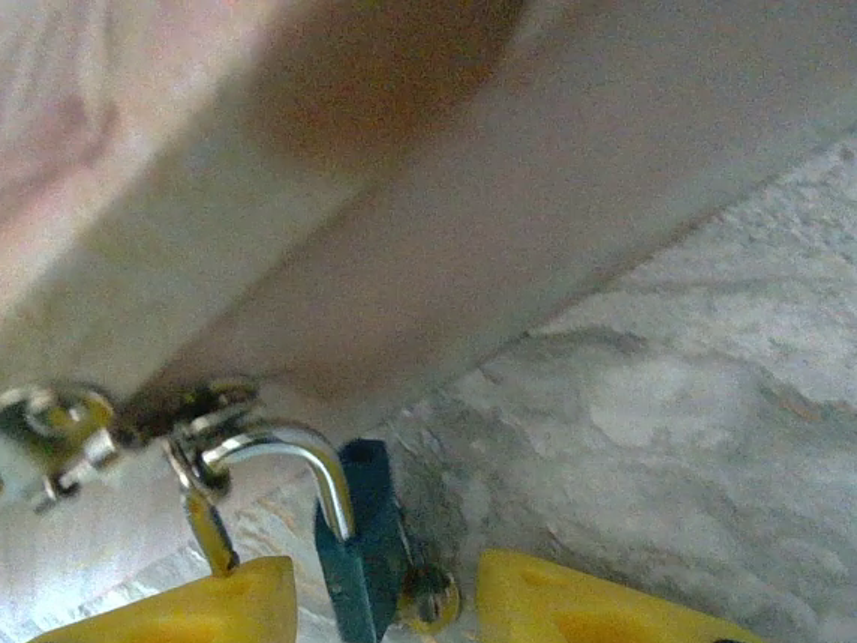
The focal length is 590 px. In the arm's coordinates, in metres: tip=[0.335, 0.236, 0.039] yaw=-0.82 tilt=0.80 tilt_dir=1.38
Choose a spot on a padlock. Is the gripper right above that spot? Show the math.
Padlock: at (360, 547)
Going straight down, the gripper lands at: (388, 581)
Offset right in the image ≈ 0.000 m
Offset up in the image ≈ 0.006 m
Image right, in the arm's axes = (cos(yaw), sin(yaw)) = (cos(-0.82), sin(-0.82)) = (0.682, -0.731)
Image up, in the arm's axes = (-sin(yaw), cos(yaw)) = (0.731, 0.682)
Move = offset right * image right + offset up * image up = 0.000 * (0.682, -0.731) + 0.006 * (0.731, 0.682) = (0.004, 0.004) m
Target = tip + move = (0.335, 0.236) + (0.004, 0.004) = (0.339, 0.240) m
Distance to move = sqrt(0.004^2 + 0.004^2) = 0.006 m
Lined up (within 0.02 m)? 0.006 < 0.02, so yes
